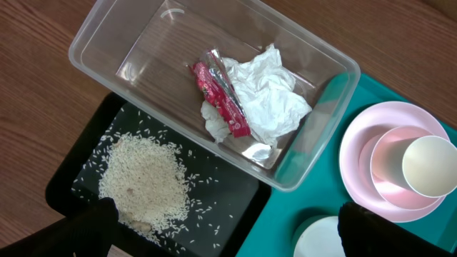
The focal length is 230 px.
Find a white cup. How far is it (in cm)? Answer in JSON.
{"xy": [428, 165], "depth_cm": 28.5}
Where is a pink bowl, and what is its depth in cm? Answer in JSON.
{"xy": [381, 160], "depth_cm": 32.1}
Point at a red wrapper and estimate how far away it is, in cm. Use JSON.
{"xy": [222, 100], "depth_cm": 32.2}
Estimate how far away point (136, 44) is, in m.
0.37
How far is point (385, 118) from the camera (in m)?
0.38
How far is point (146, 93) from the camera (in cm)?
36.6
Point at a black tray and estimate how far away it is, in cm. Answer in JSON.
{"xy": [228, 193], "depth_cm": 36.3}
